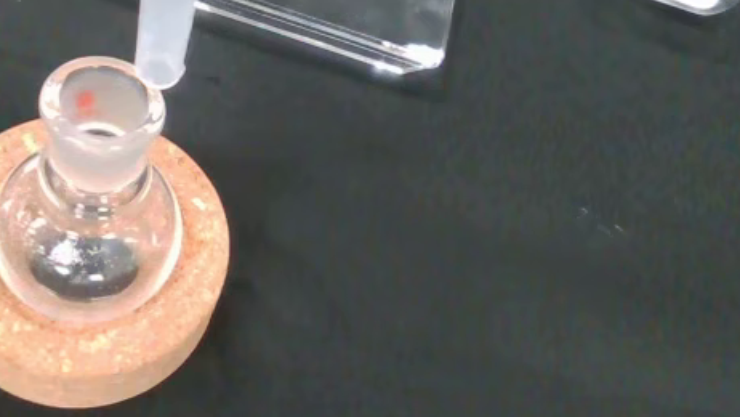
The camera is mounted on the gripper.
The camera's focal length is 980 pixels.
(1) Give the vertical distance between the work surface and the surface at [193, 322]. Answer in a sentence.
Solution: Its height is 1.1 in.
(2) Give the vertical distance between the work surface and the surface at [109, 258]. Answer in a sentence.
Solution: It's 1.5 in up.
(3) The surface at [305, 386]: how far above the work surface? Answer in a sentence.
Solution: Its height is 0.0 in.
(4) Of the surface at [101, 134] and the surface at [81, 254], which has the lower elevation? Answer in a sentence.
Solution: The surface at [81, 254] is lower.
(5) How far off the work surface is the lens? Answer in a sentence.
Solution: The camera is at 10.9 in.
